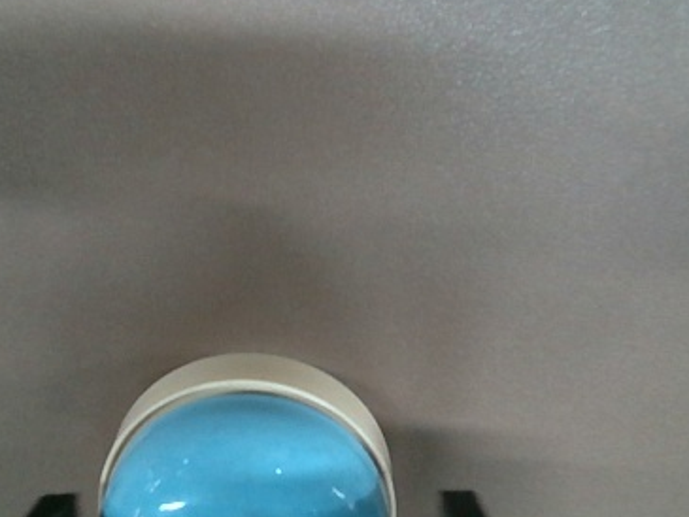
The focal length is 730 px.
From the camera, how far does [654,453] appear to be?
0.16 m

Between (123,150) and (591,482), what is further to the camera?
(591,482)

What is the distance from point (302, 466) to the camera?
133 mm

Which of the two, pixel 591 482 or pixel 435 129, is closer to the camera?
pixel 435 129

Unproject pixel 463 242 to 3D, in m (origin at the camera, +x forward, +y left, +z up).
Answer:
(0.149, -0.024, 0.003)

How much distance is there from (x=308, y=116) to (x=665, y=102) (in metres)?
0.07

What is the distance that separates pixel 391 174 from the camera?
14.4 centimetres

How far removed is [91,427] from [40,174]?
5.6cm

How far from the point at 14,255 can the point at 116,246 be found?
0.069 ft

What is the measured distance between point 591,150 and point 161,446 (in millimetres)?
100

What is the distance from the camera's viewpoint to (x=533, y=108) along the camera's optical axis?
0.14 meters

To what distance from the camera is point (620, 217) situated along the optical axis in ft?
0.49

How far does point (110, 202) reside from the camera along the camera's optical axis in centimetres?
14.3

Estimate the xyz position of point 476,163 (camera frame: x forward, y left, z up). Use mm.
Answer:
(145, -26, 19)

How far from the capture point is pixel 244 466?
13.2cm

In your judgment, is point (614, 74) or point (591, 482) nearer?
point (614, 74)

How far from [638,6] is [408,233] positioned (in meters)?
0.06

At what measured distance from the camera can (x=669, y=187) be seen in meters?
0.15

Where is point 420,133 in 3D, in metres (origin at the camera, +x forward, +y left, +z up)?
(0.142, -0.014, 0.024)

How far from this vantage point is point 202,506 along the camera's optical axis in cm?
13.0

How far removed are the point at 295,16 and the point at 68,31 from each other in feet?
0.14
